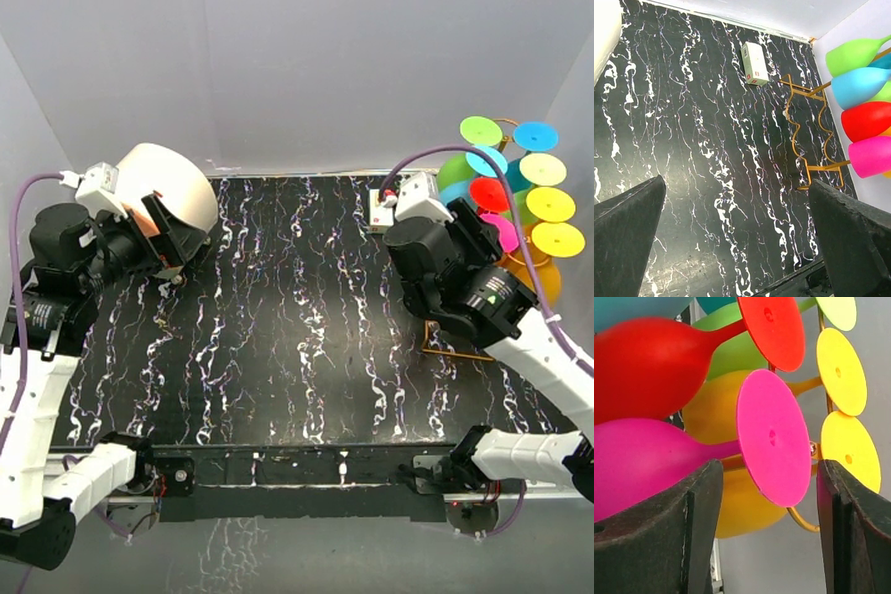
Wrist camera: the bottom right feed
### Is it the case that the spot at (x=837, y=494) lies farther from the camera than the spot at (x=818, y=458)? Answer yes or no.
no

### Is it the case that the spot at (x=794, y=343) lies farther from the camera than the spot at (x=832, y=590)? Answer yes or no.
yes

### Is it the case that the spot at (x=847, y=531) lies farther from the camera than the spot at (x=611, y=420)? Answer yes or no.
no

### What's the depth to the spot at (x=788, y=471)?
0.192m, roughly.

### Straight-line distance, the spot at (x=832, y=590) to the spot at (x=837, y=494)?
Estimated: 0.033m.

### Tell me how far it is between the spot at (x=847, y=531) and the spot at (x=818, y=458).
~0.152m

